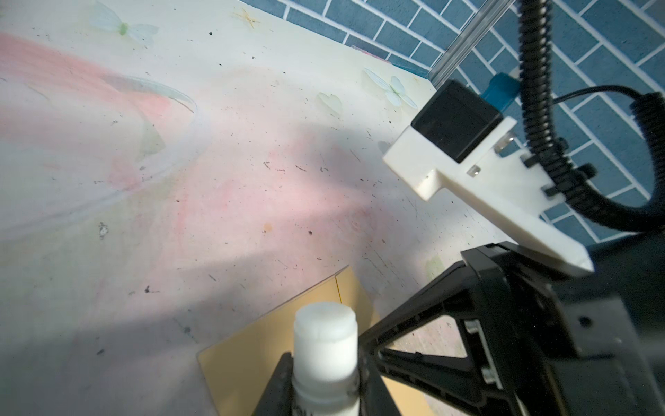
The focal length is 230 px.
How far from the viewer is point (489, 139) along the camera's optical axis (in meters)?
0.10

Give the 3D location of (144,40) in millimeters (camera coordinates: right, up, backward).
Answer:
(-145, 143, -190)

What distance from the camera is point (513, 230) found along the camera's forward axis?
4.05 inches

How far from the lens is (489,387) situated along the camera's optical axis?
0.331 feet

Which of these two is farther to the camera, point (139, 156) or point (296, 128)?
point (296, 128)

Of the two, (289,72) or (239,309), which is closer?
(239,309)

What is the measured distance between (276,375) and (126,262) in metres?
0.10

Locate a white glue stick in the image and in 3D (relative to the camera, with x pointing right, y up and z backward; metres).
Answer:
(326, 346), at (0.001, -0.035, -0.073)

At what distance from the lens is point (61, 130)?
0.427ft

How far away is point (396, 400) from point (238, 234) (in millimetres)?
141

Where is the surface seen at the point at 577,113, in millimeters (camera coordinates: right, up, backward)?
(466, 196, -427)

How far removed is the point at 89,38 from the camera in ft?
0.55

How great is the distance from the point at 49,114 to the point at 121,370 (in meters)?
0.14

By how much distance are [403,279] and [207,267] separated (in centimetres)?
15.5

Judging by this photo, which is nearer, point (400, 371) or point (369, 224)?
point (400, 371)

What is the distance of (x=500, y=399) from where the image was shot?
0.10 metres

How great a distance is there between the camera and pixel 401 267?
0.686ft

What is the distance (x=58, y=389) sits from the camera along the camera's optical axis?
0.09m
